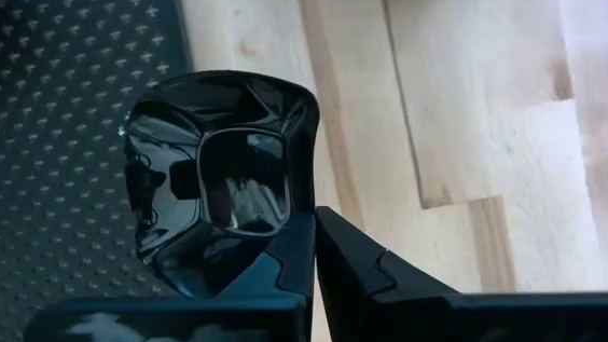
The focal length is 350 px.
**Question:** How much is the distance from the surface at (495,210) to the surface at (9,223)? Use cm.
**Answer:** 28.9 cm

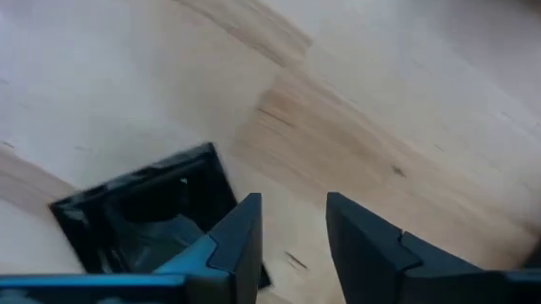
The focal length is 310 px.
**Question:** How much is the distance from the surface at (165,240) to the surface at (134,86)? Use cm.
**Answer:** 6.1 cm

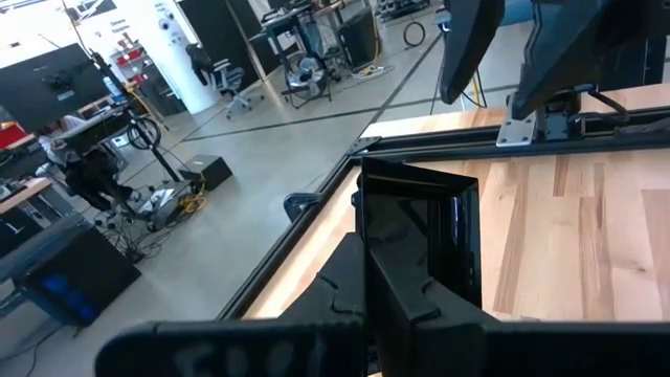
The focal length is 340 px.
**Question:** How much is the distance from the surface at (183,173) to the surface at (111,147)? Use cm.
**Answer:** 71.2 cm

